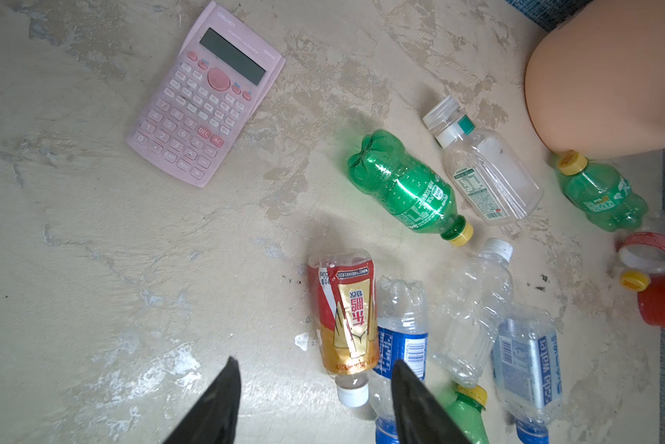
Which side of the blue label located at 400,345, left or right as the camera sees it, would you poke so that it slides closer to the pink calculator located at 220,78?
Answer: right
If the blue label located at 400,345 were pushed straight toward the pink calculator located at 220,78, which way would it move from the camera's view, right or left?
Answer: left
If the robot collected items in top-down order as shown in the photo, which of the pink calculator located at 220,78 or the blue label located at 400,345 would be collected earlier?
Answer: the pink calculator
